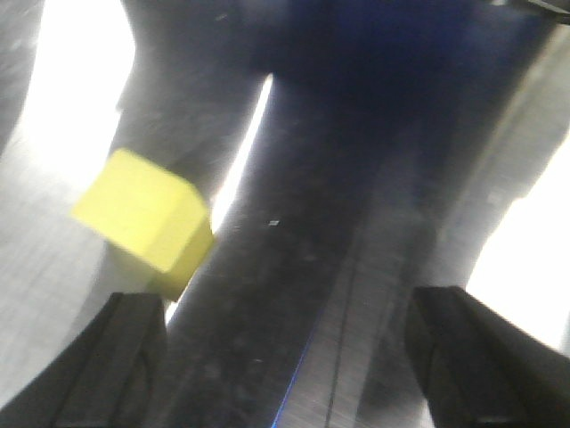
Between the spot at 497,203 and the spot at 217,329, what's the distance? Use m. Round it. 0.24
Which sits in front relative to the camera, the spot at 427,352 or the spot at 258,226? spot at 427,352
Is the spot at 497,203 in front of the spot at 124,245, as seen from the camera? no
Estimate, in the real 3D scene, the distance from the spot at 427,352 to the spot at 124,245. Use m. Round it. 0.23
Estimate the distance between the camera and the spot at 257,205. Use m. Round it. 0.36
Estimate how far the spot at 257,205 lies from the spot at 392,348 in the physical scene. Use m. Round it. 0.15
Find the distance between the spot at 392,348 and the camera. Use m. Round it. 0.32
